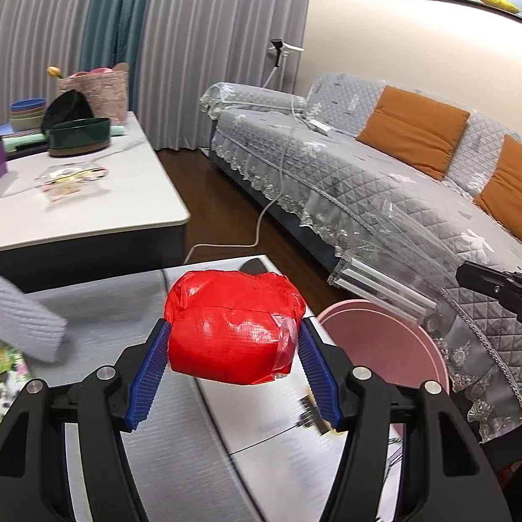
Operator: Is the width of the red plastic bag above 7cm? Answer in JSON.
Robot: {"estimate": false}
